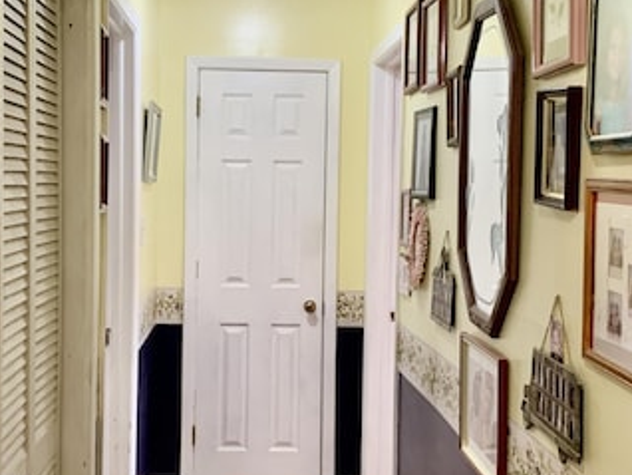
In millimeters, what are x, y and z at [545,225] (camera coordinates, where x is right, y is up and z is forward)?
(441, 24, 1728)

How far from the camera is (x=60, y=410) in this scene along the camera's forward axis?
214cm

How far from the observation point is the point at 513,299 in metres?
1.92

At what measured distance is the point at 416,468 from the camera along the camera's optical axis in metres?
2.85

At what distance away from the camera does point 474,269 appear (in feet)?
7.23

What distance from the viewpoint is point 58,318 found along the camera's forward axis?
212 centimetres

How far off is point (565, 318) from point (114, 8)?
1.65m

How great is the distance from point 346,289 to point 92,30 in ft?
7.26

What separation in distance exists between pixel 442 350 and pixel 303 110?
177cm

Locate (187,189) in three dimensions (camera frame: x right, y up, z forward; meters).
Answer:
(-0.59, 0.22, 3.98)

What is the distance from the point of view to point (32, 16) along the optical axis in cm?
178

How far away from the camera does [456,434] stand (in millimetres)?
2362

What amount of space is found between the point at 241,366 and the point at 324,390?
1.32 feet

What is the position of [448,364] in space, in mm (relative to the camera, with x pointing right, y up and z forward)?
(365, -354, 2487)

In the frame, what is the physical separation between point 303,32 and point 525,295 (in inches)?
96.9

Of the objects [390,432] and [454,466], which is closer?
[454,466]

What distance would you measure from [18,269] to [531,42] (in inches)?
44.6

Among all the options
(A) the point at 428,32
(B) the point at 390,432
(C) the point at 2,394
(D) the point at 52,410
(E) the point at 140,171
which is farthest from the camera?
(B) the point at 390,432

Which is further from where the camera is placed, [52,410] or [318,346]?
[318,346]

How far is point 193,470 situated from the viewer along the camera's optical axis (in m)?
4.07

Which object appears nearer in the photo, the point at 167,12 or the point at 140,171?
the point at 140,171

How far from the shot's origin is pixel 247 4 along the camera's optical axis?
3980 mm

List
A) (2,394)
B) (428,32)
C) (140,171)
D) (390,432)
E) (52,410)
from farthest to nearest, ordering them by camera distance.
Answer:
(390,432), (140,171), (428,32), (52,410), (2,394)
